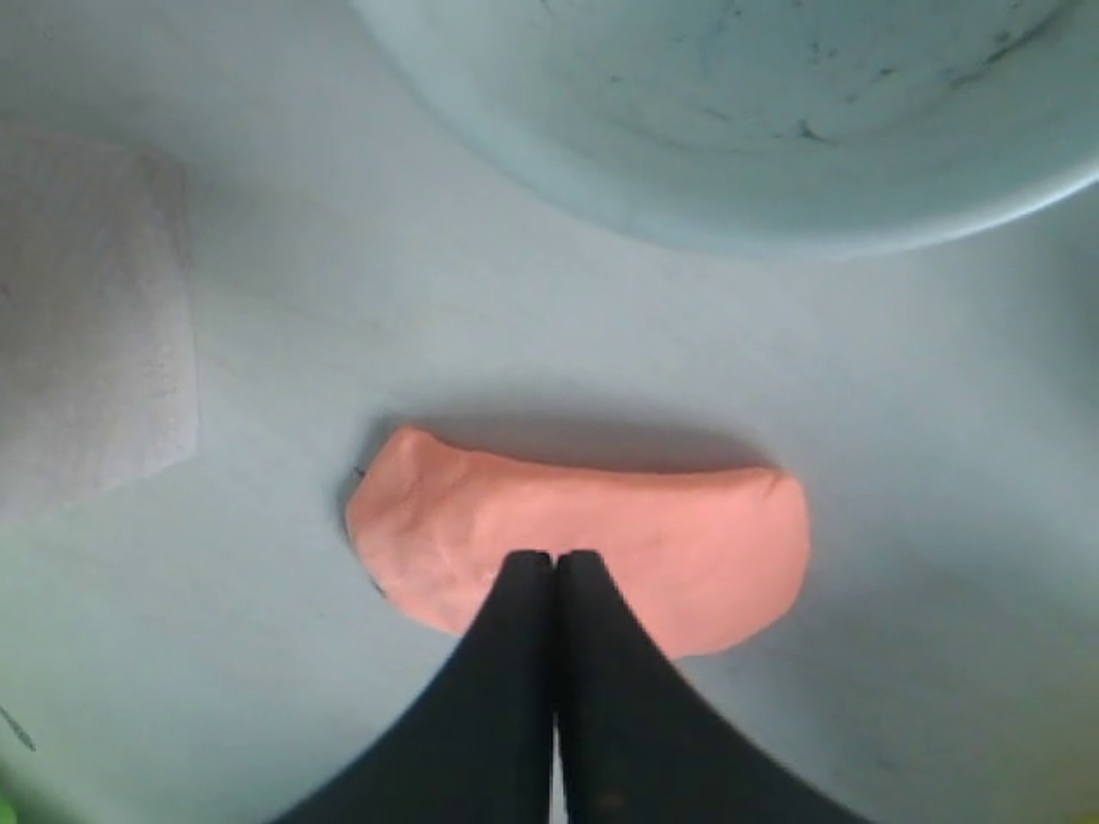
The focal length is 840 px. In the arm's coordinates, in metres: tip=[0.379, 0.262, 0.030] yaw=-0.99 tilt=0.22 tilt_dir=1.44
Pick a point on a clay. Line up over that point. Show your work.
Clay: pixel (686, 522)
Spot straight below the gripper: (587, 515)
Gap right in the image ~ 0.017 m
Gap up in the image ~ -0.001 m
Image right, in the arm's axes = (cos(yaw), sin(yaw)) = (cos(-0.99), sin(-0.99)) = (0.549, -0.836)
Image up, in the arm's axes = (-sin(yaw), cos(yaw)) = (0.836, 0.549)
Move = gap right * image right + gap up * image up = 0.017 * (0.549, -0.836) + (-0.001) * (0.836, 0.549) = (0.008, -0.015) m
New position = tip + move = (0.379, 0.262) + (0.008, -0.015) = (0.387, 0.247) m
Distance to move = sqrt(0.008**2 + (-0.015)**2) = 0.017 m
Already lined up (within 0.02 m)? 0.017 < 0.02, so yes
